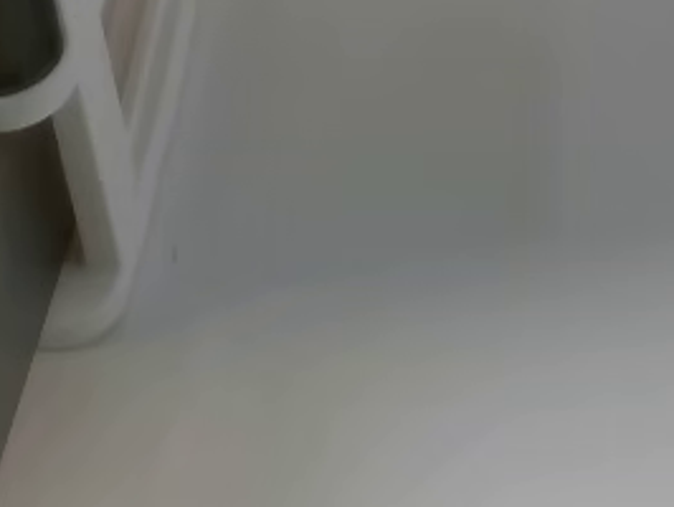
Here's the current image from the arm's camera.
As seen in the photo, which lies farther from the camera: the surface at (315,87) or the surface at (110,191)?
the surface at (315,87)
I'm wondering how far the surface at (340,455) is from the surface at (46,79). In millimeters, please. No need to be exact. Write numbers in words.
one hundred thirty-four millimetres
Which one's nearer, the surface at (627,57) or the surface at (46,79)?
the surface at (46,79)
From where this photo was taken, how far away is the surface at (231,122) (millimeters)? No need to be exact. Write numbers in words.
five hundred fourteen millimetres
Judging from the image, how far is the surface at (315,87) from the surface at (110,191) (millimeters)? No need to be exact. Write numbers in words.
one hundred seven millimetres
